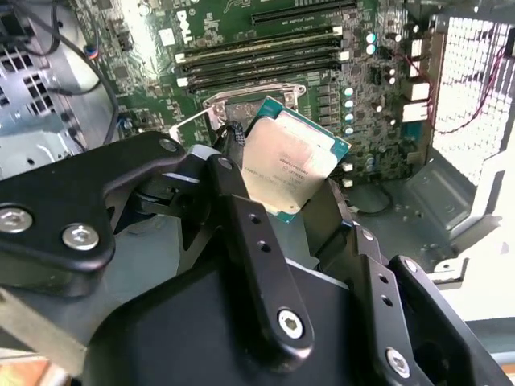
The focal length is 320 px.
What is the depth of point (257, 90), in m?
0.313
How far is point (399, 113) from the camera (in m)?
0.309
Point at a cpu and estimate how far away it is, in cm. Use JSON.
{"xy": [294, 158], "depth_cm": 14.8}
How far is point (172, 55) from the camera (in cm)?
29.7
